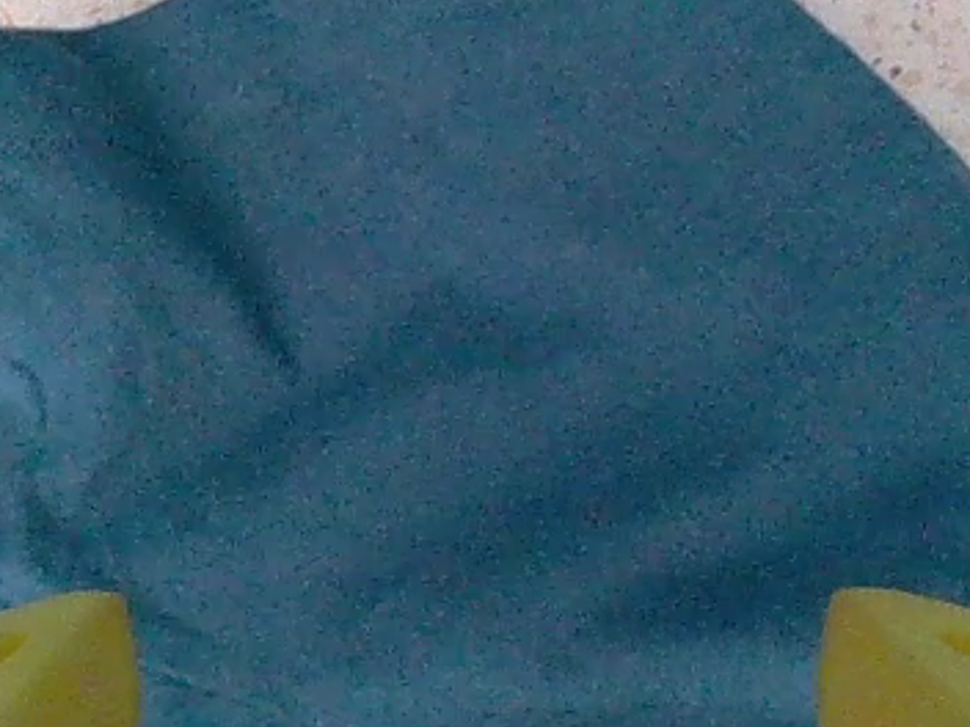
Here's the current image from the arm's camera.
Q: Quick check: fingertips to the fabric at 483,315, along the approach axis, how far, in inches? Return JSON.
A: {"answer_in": 3.6}
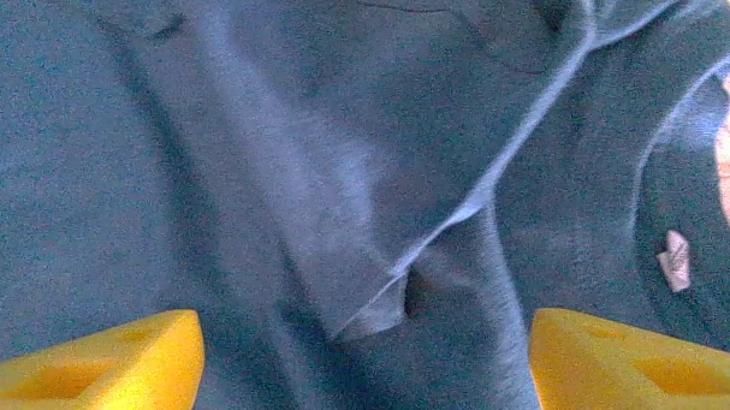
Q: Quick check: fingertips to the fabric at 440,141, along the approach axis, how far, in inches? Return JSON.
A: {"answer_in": 2.7}
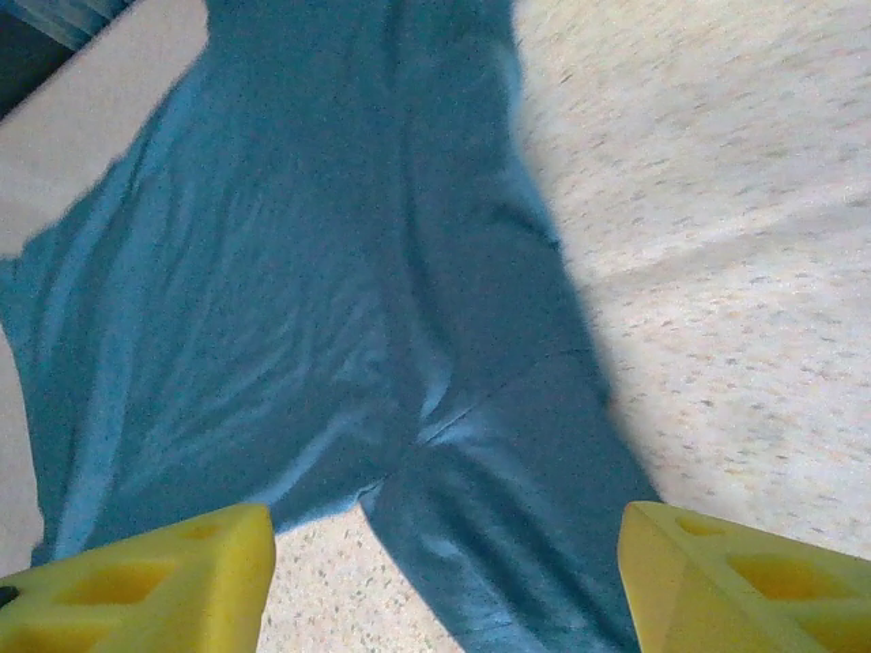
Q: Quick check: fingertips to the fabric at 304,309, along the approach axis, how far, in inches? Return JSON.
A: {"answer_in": 11.4}
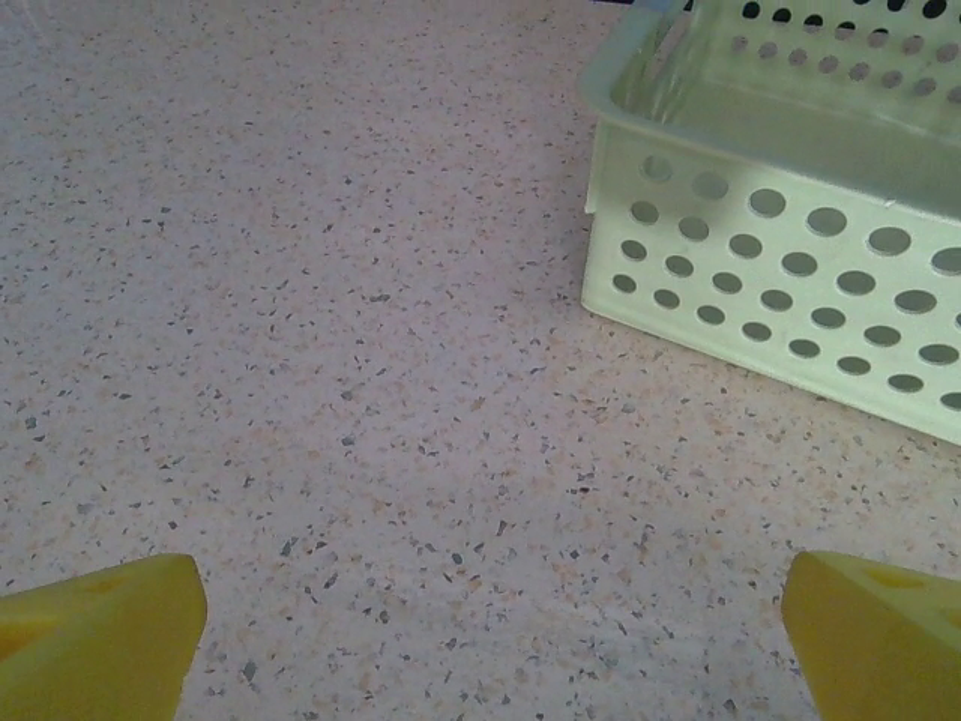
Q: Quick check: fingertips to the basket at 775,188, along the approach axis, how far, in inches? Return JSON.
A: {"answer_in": 3.4}
